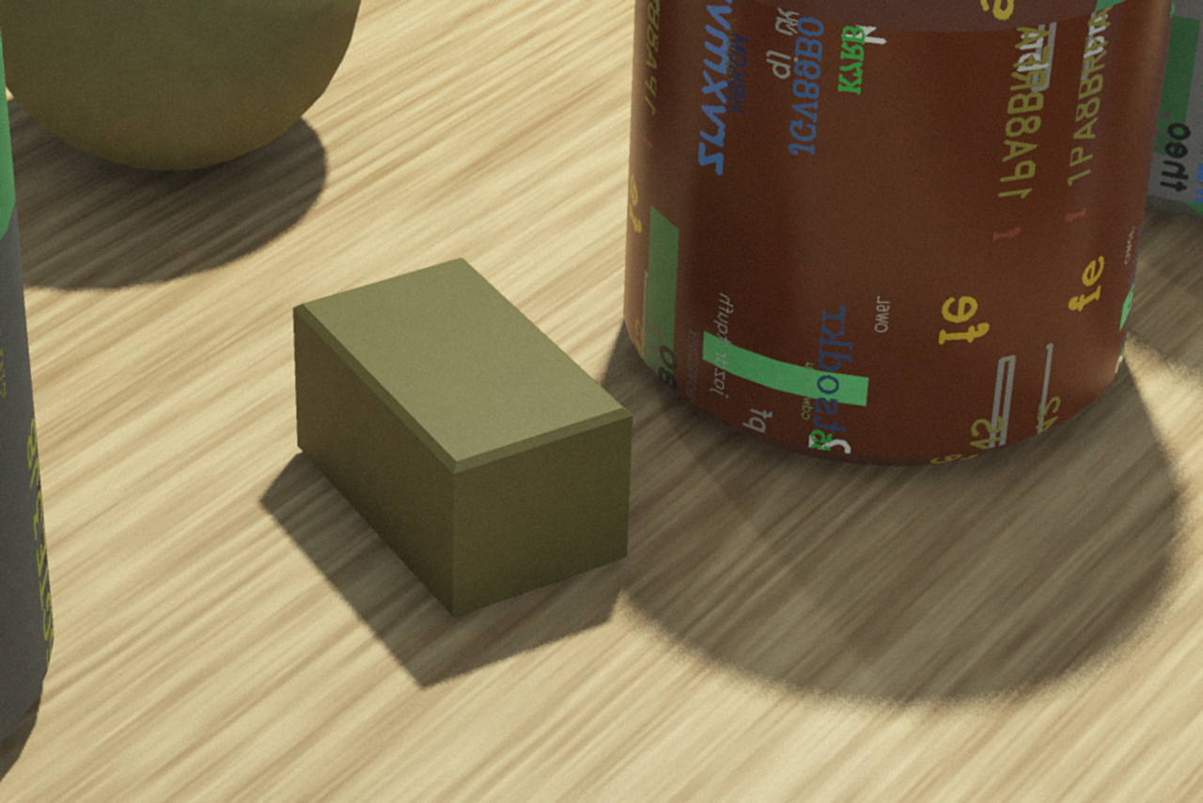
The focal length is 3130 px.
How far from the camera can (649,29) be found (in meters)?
0.46

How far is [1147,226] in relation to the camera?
538mm

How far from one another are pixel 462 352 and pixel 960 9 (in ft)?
0.28

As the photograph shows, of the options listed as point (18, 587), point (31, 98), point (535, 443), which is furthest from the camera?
point (31, 98)

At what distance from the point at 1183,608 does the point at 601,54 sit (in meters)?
0.19

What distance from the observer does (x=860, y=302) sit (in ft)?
1.49

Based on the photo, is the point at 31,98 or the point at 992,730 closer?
the point at 992,730

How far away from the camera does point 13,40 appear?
0.51 meters

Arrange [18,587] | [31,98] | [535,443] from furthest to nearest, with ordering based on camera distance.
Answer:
[31,98]
[535,443]
[18,587]

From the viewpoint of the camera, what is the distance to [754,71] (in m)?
0.44

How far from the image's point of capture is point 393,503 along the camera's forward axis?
0.45 meters

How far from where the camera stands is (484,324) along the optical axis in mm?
457

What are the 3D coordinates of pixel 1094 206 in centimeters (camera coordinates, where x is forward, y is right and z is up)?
(45.6, 7.2, 2.8)

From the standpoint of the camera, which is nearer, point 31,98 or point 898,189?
point 898,189

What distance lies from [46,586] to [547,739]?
2.77 inches

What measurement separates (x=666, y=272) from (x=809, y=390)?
29 millimetres

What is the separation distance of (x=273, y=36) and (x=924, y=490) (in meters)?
0.13

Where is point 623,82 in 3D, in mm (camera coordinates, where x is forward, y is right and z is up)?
(576, 4, 59)

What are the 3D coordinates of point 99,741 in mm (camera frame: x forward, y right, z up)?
(418, -67, -45)

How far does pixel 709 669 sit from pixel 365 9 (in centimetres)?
20.7

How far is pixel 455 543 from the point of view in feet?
1.42

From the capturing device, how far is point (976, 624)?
44.5cm
